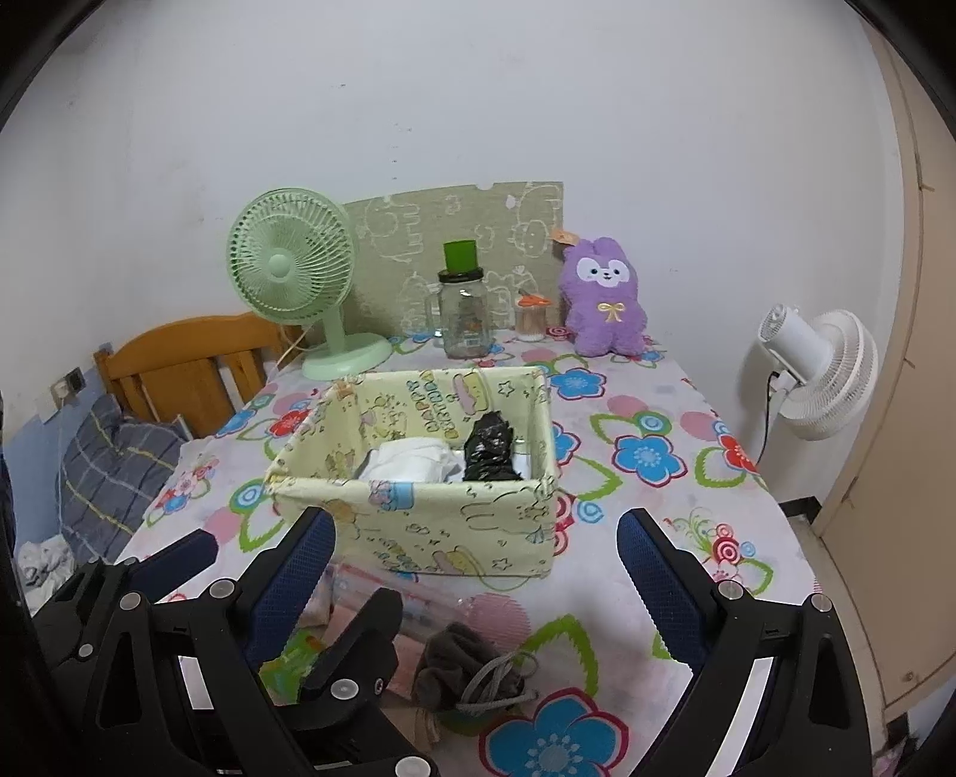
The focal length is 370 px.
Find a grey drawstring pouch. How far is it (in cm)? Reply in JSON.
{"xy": [468, 670], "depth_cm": 16.0}
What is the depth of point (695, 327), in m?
0.668
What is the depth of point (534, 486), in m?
0.200
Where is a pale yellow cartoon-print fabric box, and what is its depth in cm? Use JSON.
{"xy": [441, 526], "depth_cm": 22.2}
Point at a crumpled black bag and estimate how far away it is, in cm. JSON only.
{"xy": [489, 447], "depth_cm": 31.3}
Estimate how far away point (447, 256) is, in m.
0.530
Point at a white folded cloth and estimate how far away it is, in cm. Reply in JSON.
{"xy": [412, 458], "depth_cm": 32.6}
